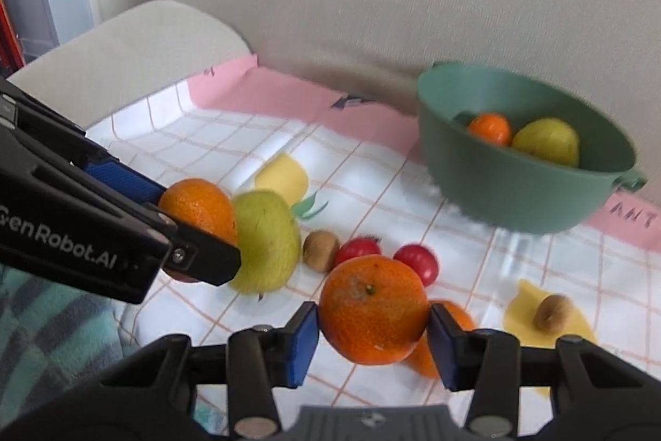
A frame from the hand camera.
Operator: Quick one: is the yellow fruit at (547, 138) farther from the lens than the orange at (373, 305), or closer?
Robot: Farther.
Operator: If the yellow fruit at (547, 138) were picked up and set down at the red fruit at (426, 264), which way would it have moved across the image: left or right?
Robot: Left.
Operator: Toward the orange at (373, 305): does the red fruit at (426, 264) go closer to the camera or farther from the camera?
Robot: Closer.
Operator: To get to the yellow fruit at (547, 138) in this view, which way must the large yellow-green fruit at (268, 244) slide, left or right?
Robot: Right.
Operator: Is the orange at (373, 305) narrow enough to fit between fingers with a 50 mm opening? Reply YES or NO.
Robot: YES.
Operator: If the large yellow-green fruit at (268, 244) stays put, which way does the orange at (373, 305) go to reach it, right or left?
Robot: Left.
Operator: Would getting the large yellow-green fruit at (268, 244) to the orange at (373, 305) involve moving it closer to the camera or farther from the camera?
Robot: Closer.
